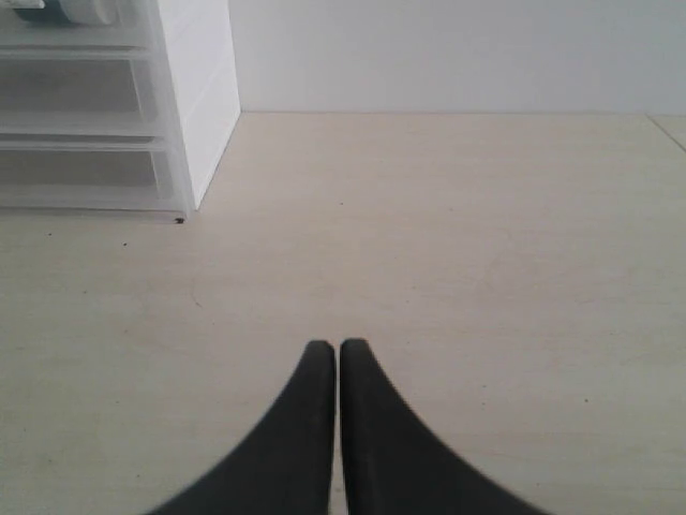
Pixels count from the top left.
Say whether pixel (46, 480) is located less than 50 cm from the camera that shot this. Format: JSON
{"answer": true}
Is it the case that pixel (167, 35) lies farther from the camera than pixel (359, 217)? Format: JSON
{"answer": false}
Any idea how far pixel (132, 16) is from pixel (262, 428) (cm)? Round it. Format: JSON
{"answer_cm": 38}
